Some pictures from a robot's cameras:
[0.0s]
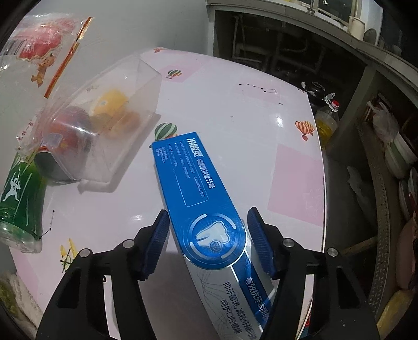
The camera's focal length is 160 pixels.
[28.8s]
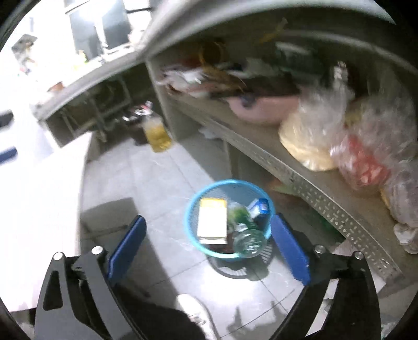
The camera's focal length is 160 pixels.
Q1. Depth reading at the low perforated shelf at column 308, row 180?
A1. ~268 mm

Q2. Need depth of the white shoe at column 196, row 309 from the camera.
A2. ~358 mm

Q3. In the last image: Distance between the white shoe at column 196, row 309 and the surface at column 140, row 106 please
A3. ~1394 mm

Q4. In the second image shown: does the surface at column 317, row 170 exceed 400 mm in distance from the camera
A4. nope

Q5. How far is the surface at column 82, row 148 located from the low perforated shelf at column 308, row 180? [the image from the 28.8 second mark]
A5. ~590 mm

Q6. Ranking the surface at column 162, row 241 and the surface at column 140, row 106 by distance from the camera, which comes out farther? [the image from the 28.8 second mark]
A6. the surface at column 140, row 106

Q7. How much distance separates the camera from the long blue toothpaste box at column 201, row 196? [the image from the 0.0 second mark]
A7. ~114 mm

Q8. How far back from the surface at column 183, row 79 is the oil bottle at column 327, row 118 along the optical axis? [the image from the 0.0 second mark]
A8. ~388 mm

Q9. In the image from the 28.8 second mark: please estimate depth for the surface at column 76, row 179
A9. ~248 mm

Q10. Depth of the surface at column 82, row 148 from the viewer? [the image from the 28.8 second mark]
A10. ~370 mm

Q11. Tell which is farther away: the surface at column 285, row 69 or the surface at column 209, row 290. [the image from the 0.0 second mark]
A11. the surface at column 285, row 69

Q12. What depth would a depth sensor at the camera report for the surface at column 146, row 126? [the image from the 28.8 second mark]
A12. ~1036 mm

